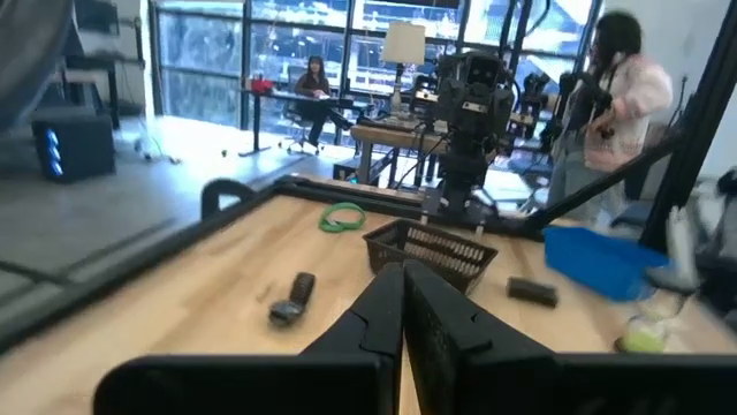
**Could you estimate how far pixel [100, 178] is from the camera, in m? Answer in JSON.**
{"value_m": 3.31}

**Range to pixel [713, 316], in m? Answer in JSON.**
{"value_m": 0.51}

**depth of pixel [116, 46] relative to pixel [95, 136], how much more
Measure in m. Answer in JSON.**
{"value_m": 0.57}

